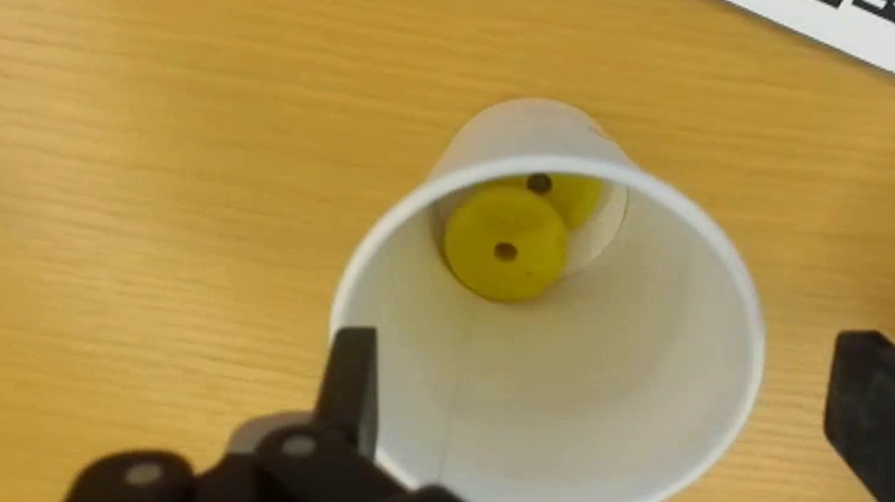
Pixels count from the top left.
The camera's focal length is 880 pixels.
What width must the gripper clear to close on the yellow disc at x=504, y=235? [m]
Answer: 0.038
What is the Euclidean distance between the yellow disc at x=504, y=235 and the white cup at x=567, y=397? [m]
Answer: 0.059
